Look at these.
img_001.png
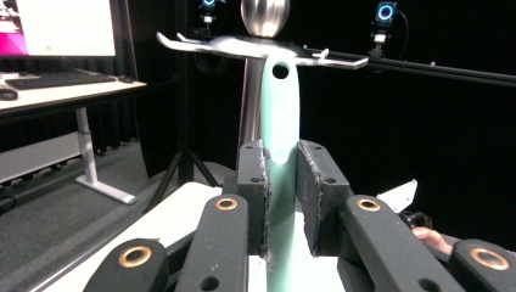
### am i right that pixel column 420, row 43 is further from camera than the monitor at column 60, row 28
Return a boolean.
false

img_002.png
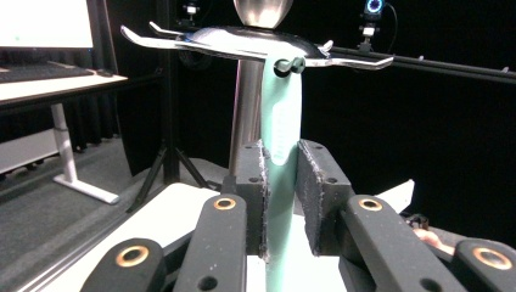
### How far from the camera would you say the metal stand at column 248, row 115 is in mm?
183 mm

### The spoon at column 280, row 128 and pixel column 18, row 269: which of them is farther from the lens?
pixel column 18, row 269

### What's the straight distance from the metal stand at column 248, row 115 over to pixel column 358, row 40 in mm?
1220 mm

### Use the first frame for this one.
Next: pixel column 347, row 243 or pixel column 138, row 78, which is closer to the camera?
pixel column 347, row 243

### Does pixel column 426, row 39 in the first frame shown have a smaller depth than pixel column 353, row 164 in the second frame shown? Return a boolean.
true

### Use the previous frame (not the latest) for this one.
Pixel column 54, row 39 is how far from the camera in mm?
1392 mm

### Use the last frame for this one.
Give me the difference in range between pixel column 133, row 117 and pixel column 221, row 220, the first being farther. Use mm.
1476 mm

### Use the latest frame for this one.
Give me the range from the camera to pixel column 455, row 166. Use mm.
1205 mm

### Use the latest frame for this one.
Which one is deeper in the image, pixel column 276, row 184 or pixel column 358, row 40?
pixel column 358, row 40

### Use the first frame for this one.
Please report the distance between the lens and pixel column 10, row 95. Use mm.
973 mm

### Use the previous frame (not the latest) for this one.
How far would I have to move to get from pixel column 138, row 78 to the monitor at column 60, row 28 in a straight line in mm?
463 mm

